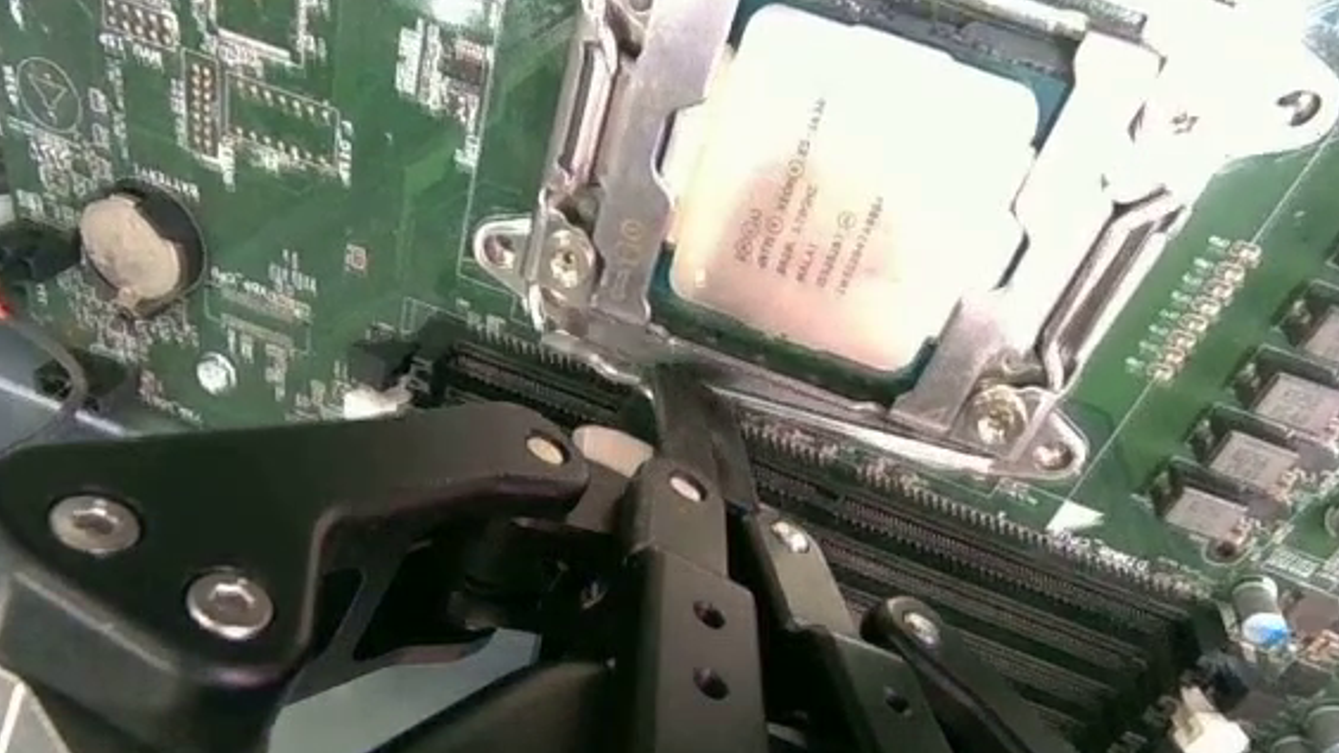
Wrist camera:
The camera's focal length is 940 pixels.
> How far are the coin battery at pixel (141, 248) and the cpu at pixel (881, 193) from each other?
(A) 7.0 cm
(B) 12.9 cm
B
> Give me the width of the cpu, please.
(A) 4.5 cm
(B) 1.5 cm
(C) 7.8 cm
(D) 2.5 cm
A
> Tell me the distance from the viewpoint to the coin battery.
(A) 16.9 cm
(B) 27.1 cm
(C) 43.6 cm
A
